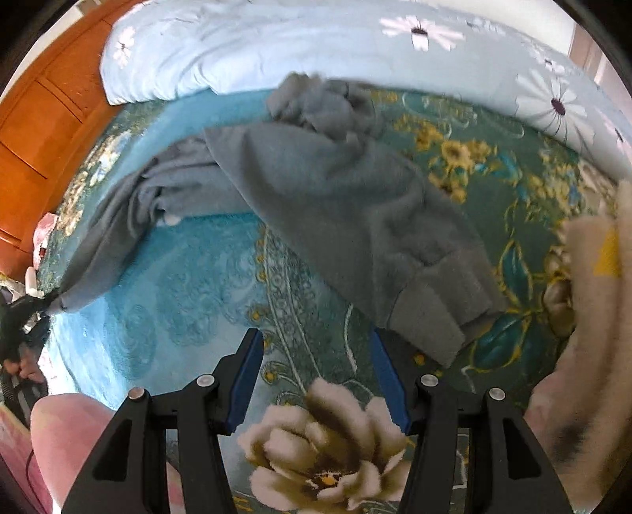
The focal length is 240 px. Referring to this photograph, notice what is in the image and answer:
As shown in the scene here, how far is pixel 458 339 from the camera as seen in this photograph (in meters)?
0.150

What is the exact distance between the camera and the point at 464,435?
0.141 m

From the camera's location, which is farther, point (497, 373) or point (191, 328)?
point (191, 328)

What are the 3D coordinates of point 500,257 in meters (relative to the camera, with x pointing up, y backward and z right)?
(0.009, -0.182, 0.174)

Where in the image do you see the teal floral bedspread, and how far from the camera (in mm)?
(177, 300), 241 mm

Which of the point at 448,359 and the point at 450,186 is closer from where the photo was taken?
the point at 448,359

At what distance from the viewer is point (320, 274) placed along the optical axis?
8.29 inches

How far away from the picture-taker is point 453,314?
0.161m

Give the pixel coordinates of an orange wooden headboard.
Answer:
[43,110]

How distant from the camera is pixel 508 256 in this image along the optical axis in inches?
7.11

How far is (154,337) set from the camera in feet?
0.763

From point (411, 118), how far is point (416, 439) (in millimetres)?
352

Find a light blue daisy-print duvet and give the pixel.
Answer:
(316, 43)

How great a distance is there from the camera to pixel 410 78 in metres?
0.263

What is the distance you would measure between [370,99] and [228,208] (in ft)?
0.738

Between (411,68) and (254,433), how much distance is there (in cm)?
49.7

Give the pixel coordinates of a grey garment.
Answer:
[336, 189]

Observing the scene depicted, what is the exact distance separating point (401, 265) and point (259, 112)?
0.318m

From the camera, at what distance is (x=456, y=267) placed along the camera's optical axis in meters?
0.169

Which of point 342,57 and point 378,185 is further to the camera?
point 342,57

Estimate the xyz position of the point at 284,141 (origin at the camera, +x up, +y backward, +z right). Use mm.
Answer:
(117, -205, -28)
